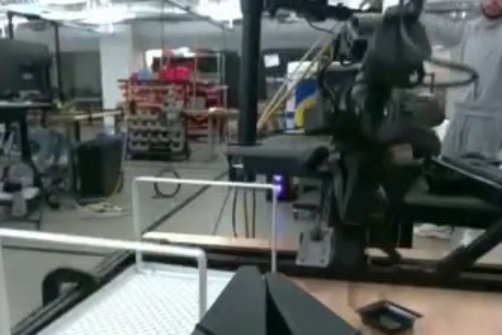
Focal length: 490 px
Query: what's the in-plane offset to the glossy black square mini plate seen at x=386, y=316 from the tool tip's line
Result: The lateral and vertical move bringing the gripper in line with the glossy black square mini plate seen at x=386, y=316 is 15.4 centimetres right and 21.9 centimetres down.
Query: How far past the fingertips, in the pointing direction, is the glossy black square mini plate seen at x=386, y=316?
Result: Ignoring sideways offset, the glossy black square mini plate seen at x=386, y=316 is ahead of the fingertips along the gripper's axis by 33.3 centimetres.
